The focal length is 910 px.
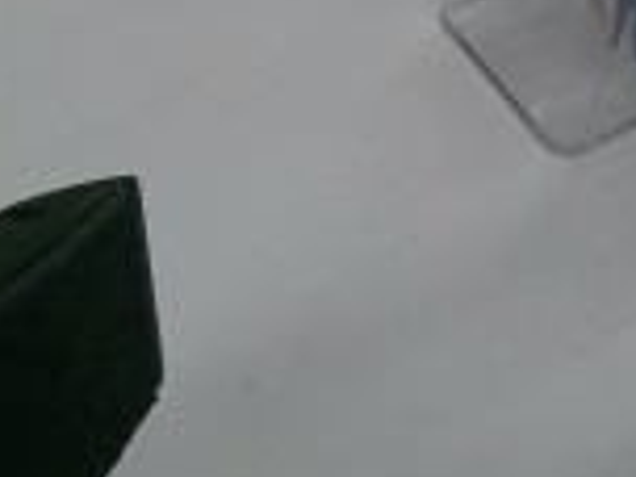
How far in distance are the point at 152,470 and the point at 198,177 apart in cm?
6.8

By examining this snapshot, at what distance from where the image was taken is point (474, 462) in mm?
177

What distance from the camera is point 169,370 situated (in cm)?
19.3

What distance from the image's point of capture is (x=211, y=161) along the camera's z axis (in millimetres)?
221

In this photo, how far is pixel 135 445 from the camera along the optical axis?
18.5cm

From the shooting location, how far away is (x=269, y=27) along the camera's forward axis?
0.798ft

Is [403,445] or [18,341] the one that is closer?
[18,341]

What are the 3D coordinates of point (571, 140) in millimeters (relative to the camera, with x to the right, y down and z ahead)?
(61, -24, 211)

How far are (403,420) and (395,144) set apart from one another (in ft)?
0.23

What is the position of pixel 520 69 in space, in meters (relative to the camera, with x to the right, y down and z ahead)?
(0.048, -0.041, 0.212)

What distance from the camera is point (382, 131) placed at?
22.2cm

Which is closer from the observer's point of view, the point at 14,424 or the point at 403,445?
the point at 14,424

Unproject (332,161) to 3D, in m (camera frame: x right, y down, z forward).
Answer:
(0.004, -0.018, 0.219)

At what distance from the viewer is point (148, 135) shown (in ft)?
0.74

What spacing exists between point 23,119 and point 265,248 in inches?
2.68

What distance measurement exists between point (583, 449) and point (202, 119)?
4.64 inches

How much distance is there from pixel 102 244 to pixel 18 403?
14 mm

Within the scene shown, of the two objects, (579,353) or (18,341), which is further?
(579,353)

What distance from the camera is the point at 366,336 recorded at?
0.634 feet

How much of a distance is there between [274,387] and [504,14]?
9.9 centimetres

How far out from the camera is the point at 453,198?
0.21 metres
